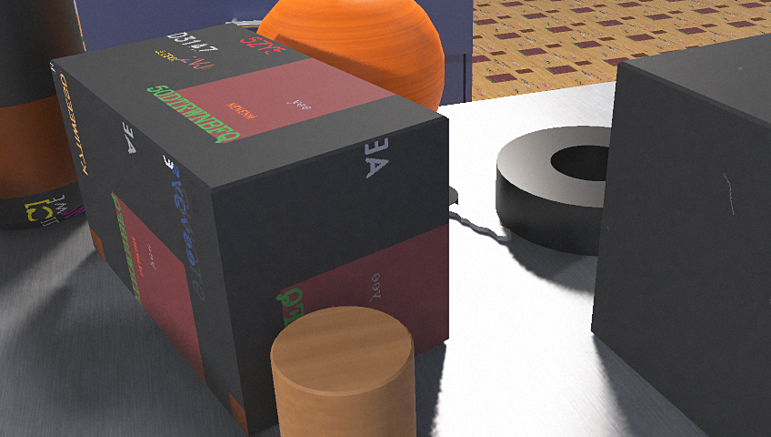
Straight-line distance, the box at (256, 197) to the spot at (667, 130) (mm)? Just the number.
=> 97
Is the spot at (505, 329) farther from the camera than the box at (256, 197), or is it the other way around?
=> spot at (505, 329)
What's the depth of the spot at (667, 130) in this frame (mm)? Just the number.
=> 190
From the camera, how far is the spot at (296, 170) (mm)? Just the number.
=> 185
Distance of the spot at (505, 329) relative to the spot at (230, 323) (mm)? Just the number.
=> 91
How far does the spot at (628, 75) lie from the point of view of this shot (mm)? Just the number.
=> 199
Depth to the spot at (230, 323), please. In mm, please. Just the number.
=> 191
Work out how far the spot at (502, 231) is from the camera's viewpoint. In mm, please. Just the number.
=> 292
